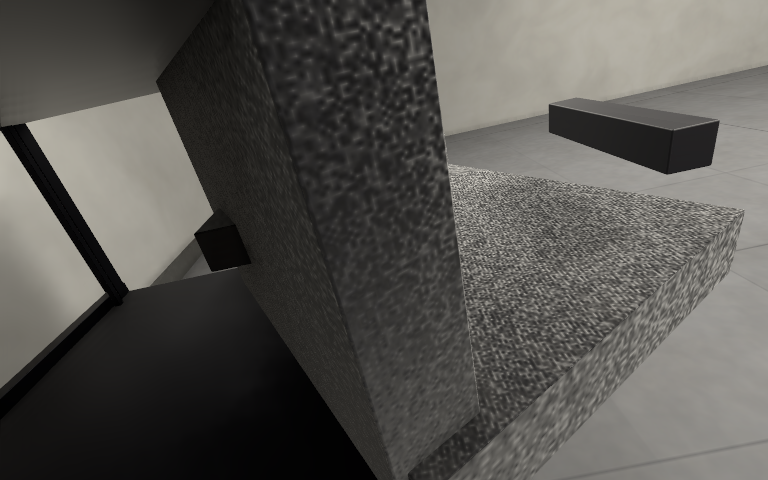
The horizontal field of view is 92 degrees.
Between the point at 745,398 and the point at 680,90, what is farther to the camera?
the point at 680,90

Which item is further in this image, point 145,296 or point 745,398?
point 145,296

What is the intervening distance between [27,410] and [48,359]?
136 mm

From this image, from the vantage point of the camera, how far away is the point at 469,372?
0.834 ft

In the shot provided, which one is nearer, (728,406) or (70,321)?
(728,406)

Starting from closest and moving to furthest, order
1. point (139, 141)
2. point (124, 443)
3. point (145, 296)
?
1. point (124, 443)
2. point (145, 296)
3. point (139, 141)

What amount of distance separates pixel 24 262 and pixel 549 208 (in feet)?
5.061

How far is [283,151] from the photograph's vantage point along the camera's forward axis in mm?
153

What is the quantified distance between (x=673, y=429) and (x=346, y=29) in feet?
3.344

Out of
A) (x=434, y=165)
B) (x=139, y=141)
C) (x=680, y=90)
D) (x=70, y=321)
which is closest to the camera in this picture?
(x=434, y=165)

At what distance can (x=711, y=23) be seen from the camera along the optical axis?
3.412 meters

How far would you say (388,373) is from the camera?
210 mm

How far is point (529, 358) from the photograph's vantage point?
0.310m

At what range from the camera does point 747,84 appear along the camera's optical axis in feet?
10.233

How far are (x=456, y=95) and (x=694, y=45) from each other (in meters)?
2.278

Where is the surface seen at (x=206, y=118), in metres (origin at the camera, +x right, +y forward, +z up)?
(-0.134, 0.278, 0.091)

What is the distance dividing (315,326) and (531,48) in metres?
3.904

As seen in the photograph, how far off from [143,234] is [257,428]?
5.215 ft

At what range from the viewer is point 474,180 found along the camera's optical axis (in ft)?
2.368

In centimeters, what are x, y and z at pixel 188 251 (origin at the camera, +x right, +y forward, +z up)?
(-109.8, 207.6, -6.5)

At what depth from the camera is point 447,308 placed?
0.733ft

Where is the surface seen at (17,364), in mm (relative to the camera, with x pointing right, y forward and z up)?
(-1093, 1102, -371)

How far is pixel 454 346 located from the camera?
0.237 meters
